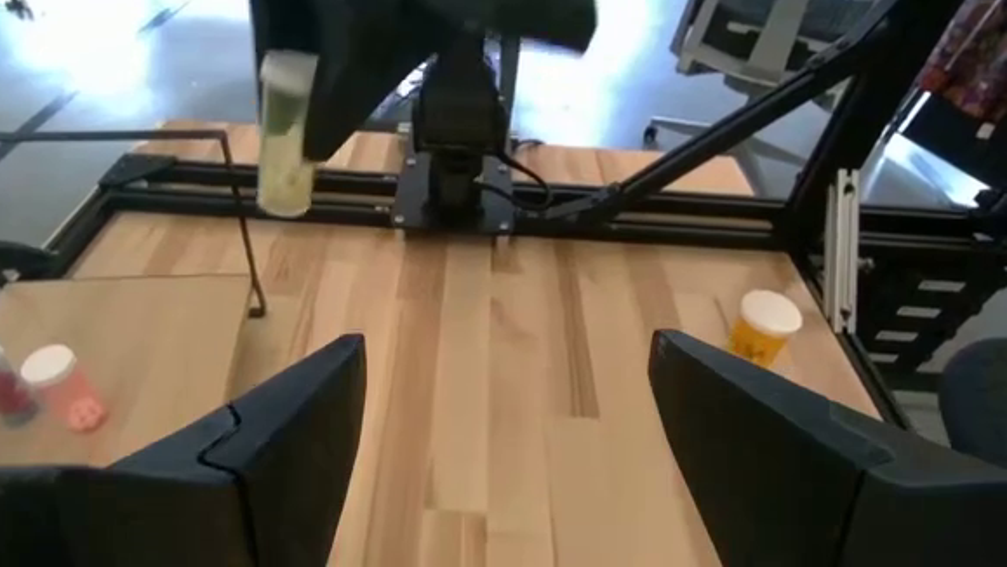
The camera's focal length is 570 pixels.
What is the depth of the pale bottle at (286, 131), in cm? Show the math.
Real span: about 6.6 cm
Edges: (284, 216), (289, 51)
Apparent span = sqrt((289 - 284)^2 + (216 - 51)^2) = 165 px
Distance from the camera = focal length * real span / apparent span = 570 * 6.6 / 165 = 22.8 cm
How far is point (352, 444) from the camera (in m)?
0.095
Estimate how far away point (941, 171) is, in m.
2.258
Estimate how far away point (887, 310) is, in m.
0.632
